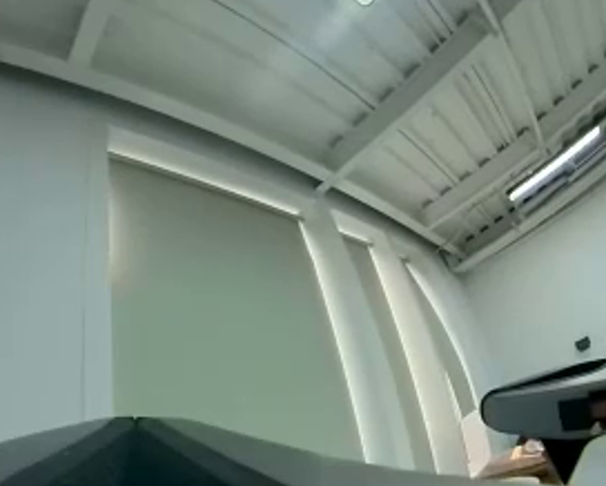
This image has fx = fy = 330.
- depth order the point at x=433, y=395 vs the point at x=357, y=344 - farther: The point at x=433, y=395
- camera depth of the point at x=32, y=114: 1.09 m
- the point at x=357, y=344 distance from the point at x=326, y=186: 1.21 m
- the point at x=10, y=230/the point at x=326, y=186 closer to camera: The point at x=10, y=230
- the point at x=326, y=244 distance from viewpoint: 2.56 m
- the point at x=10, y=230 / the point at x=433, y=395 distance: 3.05 m
